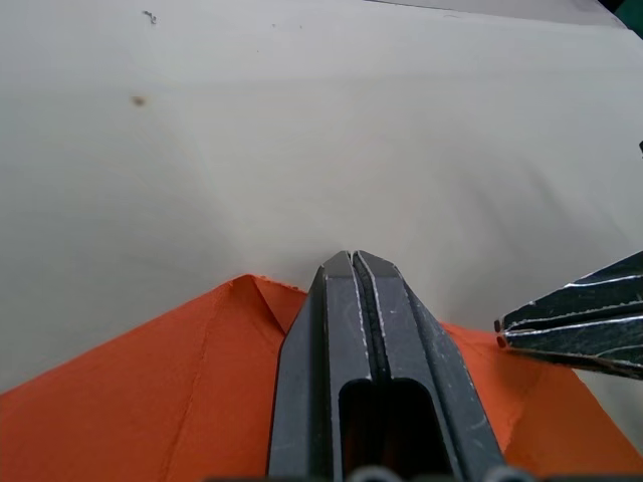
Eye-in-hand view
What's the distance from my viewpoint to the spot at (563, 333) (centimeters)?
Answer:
9.5 centimeters
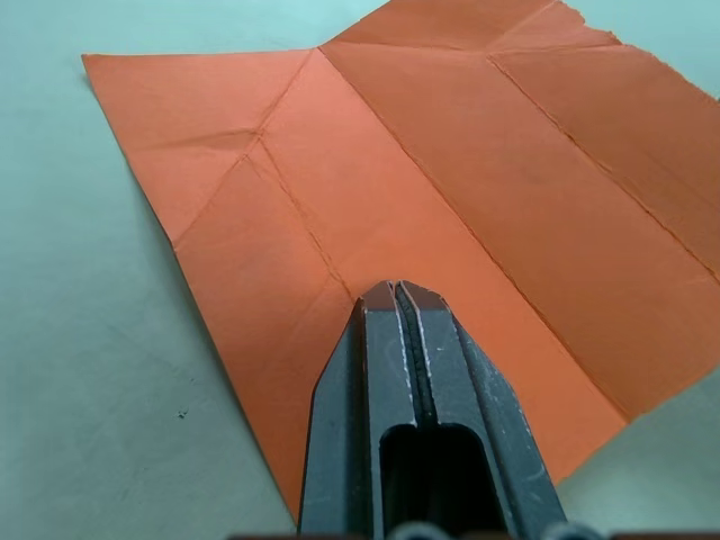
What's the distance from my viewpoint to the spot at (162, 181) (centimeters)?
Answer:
10.6 centimeters
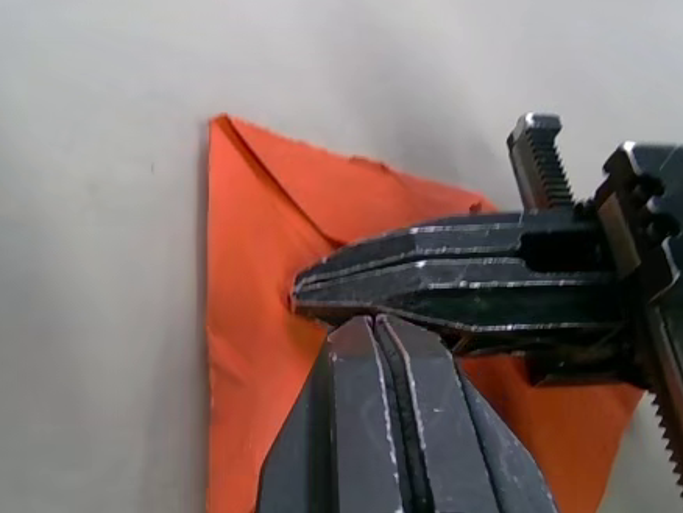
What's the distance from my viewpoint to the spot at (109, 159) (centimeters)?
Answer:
13.9 centimeters
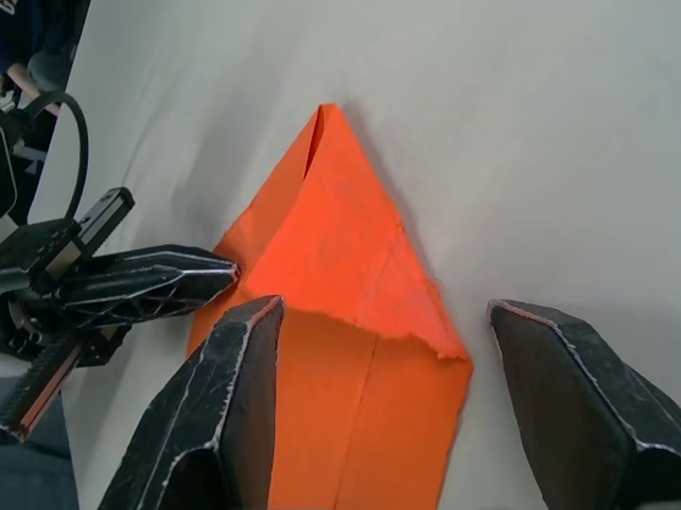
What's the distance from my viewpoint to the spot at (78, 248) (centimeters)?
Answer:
21.8 centimeters
